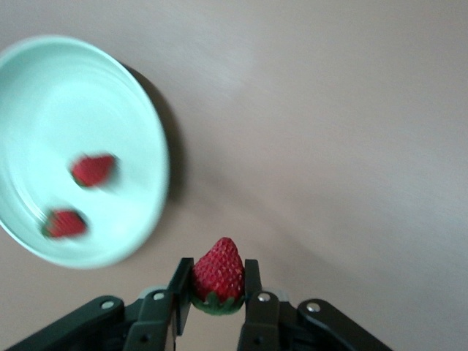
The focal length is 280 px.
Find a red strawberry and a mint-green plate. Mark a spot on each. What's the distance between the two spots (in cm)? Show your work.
Red strawberry: pixel (218, 272), depth ≈ 13.6 cm
Mint-green plate: pixel (88, 95), depth ≈ 25.4 cm
Gap in the image plane ≈ 17.3 cm
Depth gap = 25.4 - 13.6 = 11.8 cm
Total distance = √(gap in the image plane² + depth gap²) = √(17.3² + 11.8²) = 20.9 cm
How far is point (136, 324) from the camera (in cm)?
9.3
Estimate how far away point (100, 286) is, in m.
0.29
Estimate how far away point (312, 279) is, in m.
0.24
